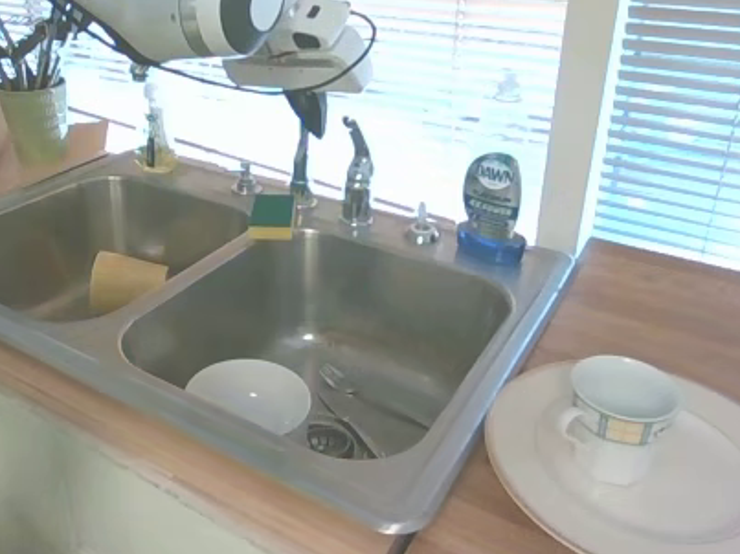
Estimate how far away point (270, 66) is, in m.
0.885
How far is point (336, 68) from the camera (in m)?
0.830
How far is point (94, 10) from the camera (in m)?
0.697
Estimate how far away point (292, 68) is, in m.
0.868
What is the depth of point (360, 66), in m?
0.829
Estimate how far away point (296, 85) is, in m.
0.889
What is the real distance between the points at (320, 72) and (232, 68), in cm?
13.4
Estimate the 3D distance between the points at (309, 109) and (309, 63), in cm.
8.9
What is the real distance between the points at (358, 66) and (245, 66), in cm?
15.9
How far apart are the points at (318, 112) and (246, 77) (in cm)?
10.2
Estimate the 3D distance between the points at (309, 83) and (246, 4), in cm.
20.0
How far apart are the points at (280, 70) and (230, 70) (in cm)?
8.0
